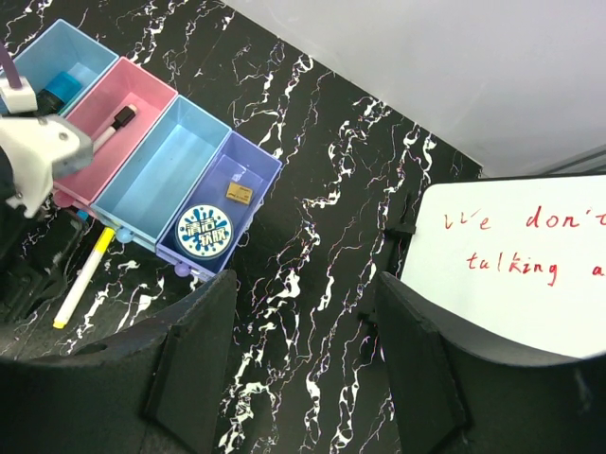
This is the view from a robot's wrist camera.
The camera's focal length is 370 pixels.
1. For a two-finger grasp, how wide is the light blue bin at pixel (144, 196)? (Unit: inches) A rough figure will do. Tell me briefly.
I'd put it at 3 inches.
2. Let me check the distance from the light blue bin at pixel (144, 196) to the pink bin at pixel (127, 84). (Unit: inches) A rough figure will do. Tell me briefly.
About 6 inches.
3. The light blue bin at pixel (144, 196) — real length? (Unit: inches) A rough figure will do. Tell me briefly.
Probably 7 inches.
